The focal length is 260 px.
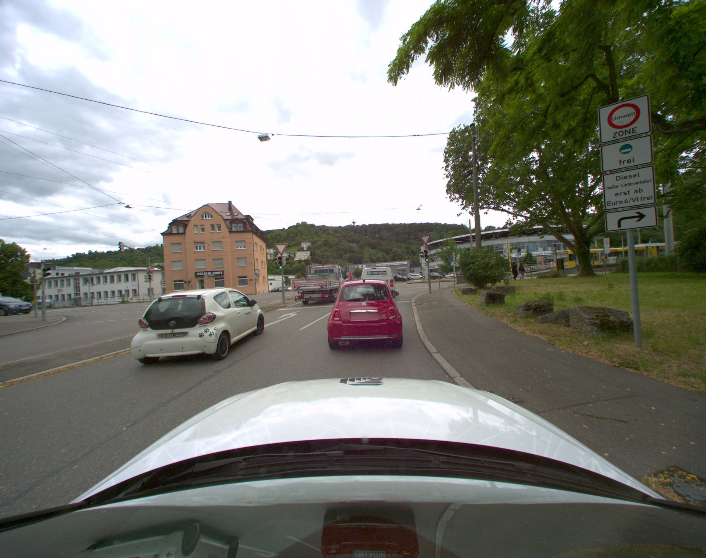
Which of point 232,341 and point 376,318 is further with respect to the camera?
point 232,341

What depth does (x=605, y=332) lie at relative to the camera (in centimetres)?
482

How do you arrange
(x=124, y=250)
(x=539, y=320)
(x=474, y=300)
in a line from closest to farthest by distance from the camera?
(x=539, y=320), (x=474, y=300), (x=124, y=250)

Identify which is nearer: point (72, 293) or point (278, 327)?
point (278, 327)

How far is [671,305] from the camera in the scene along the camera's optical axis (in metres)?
6.96

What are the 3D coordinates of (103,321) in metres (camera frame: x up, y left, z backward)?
(-2.29, 13.40, -13.93)

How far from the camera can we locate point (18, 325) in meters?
13.7

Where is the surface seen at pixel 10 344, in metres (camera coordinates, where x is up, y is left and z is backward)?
(-2.23, 11.75, -8.93)

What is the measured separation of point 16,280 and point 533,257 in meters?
105

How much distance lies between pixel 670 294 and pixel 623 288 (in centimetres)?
278

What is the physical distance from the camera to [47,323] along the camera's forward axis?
14.3 m

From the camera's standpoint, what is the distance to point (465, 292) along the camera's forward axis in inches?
547

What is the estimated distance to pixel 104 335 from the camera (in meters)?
9.35

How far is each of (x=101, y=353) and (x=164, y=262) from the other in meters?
50.4

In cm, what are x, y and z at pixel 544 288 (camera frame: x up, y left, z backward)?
(-59, -1021, -1450)

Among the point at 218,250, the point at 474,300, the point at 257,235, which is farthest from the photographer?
the point at 257,235

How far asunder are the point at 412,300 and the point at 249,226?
152 ft

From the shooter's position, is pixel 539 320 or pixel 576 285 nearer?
pixel 539 320

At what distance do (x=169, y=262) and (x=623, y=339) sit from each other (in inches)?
2271

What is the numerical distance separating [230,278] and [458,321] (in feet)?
160

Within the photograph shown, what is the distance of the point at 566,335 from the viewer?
17.7 ft

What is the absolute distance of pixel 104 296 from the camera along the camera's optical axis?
57468 millimetres

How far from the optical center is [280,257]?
1689 centimetres
